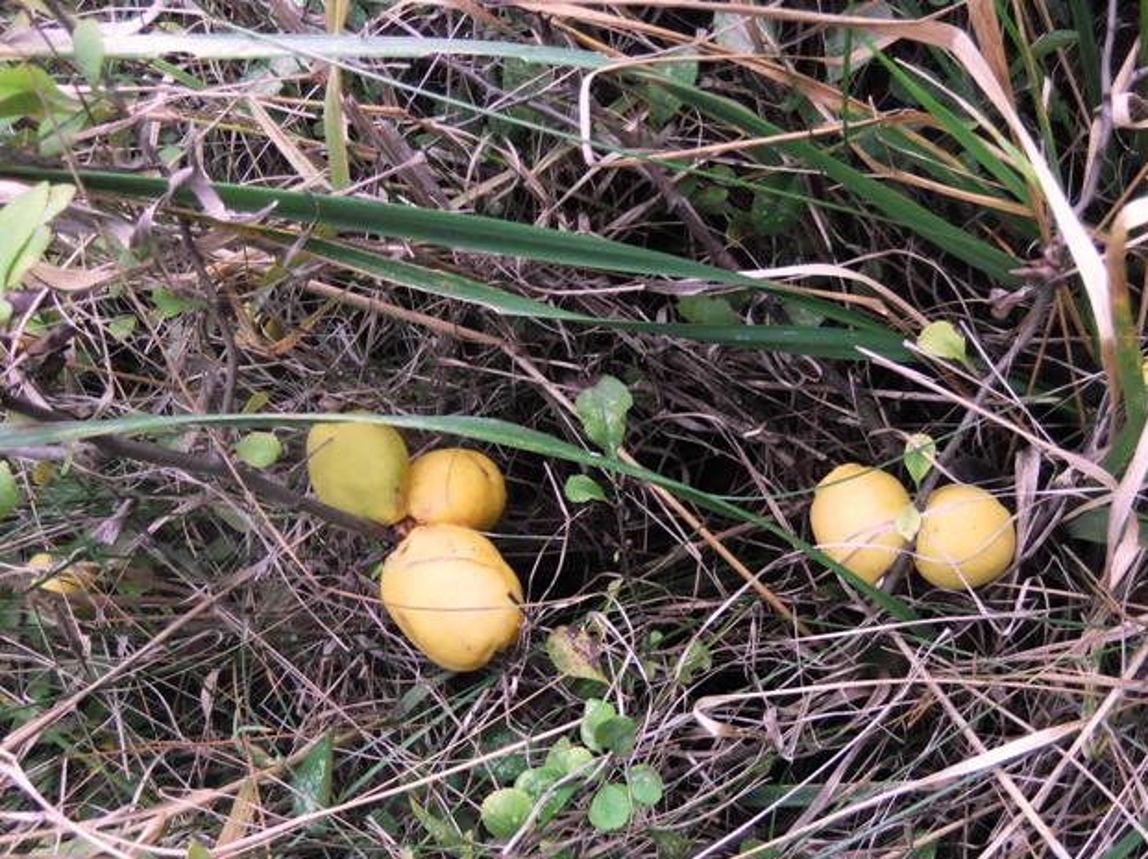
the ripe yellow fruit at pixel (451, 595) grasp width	3.6 cm
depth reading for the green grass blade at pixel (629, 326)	45.5 cm
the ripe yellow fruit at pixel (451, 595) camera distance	47.0 cm
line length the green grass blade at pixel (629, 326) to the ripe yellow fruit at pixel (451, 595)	9.5 cm
